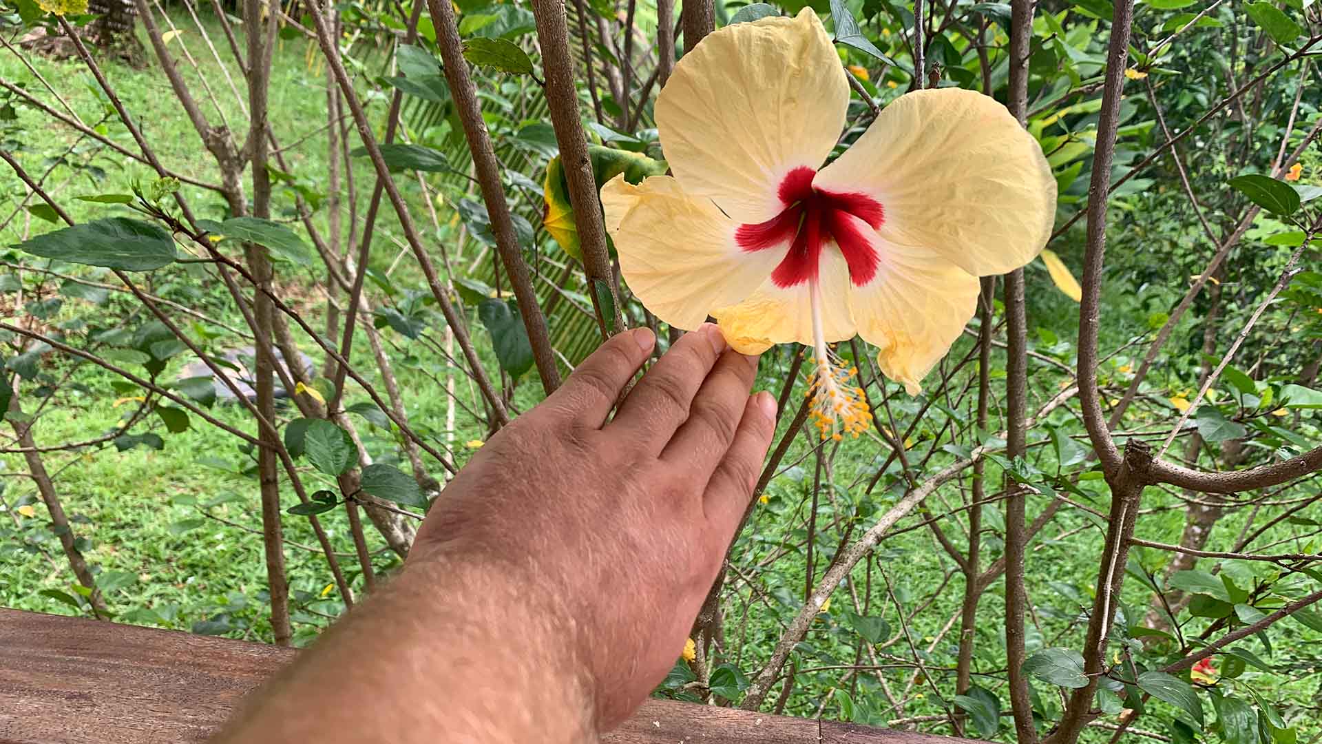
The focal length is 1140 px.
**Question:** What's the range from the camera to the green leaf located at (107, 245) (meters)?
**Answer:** 0.541

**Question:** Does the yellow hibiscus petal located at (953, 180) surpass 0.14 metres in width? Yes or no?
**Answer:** No.

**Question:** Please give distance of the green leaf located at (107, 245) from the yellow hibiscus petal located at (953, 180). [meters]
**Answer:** 0.392

